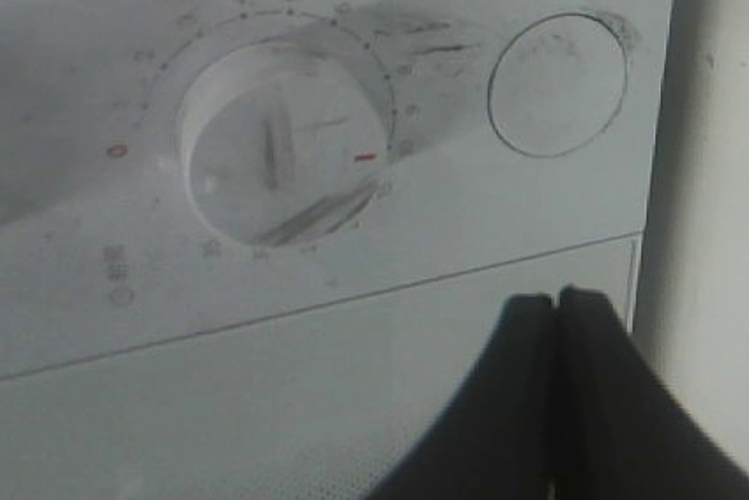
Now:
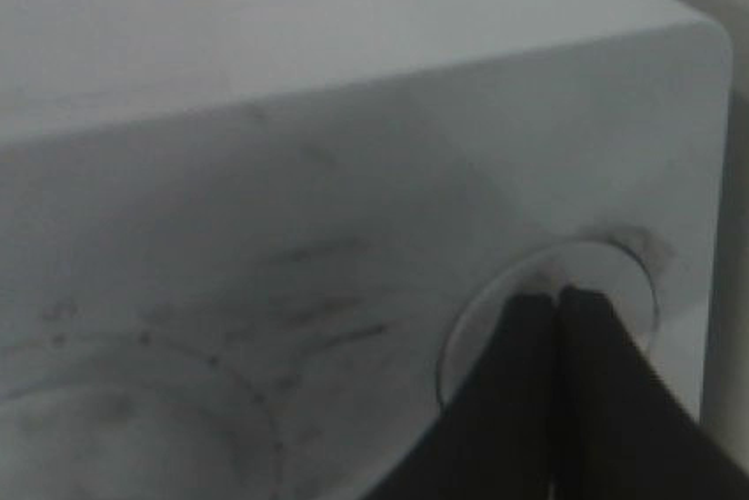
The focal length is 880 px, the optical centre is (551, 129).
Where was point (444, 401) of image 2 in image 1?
[491, 107]
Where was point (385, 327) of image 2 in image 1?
[462, 48]
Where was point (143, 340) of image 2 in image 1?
[333, 22]
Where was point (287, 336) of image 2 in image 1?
[407, 40]
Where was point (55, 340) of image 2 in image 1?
[290, 11]
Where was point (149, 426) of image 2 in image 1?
[336, 66]
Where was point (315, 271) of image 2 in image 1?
[426, 1]
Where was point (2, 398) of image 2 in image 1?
[260, 39]
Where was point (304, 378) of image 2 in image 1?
[413, 71]
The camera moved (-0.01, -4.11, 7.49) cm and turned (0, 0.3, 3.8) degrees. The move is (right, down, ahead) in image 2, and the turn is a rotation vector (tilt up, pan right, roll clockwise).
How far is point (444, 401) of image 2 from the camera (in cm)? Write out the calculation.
In image 1: (491, 107)
Lens distortion: small
With the camera's turn undone = (491, 107) rotated by (0, -0.3, -3.8) degrees = (485, 111)
Disparity in y = 111 - 401 = -290 px
Pixels from centre = 111 - 129 = -18 px
Depth = (focal length × move down - pixels from centre × move ahead) / disparity = (880 × (-4.11) - (-18) × 7.49) / (-290) = (-3616.8 - (-134.82)) / (-290) = -3481.98 / (-290) = 12.0 cm
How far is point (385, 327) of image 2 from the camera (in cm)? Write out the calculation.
In image 1: (462, 48)
Lens distortion: small
With the camera's turn undone = (462, 48) rotated by (0, -0.3, -3.8) degrees = (452, 54)
Disparity in y = 54 - 327 = -273 px
Pixels from centre = 54 - 129 = -75 px
Depth = (focal length × move down - pixels from centre × move ahead) / disparity = (880 × (-4.11) - (-75) × 7.49) / (-273) = (-3616.8 - (-561.75)) / (-273) = -3055.05 / (-273) = 11.2 cm
